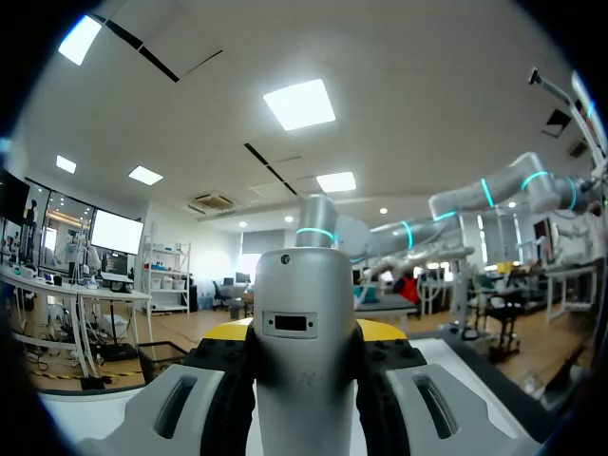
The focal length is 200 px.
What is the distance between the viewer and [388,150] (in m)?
2.474

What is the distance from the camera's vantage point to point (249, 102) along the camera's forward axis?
1.670 m

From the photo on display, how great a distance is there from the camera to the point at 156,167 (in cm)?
252.1

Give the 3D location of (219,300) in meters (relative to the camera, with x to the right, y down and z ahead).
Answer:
(-2.668, 1.972, 5.418)

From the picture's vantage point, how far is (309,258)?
0.286 feet

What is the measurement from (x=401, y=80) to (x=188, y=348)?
3.875 m

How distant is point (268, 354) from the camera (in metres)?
0.079

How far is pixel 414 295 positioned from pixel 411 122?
3356 millimetres

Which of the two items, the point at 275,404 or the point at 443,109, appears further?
the point at 443,109

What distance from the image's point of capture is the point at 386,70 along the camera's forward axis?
1258 millimetres

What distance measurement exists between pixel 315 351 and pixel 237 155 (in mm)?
2944

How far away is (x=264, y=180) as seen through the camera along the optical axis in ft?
11.120

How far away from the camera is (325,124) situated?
2069 mm

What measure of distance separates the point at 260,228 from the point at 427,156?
485.3 cm

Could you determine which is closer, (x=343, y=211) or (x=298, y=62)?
(x=298, y=62)

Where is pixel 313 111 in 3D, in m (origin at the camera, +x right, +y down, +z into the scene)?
(0.044, -1.265, 1.785)

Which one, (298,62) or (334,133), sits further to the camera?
(334,133)

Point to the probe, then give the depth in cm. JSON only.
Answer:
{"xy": [304, 352], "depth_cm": 7.6}
